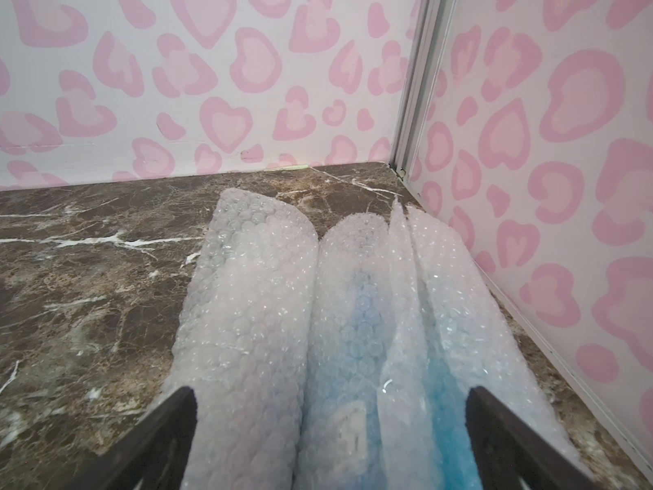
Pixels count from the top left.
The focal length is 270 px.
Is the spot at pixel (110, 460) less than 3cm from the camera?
No
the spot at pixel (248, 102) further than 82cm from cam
No
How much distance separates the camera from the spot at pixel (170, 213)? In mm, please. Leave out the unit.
342
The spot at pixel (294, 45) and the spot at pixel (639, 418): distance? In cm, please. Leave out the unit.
52.7
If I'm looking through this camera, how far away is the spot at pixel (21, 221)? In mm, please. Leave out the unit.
317
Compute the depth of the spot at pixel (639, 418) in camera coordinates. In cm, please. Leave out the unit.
23.4
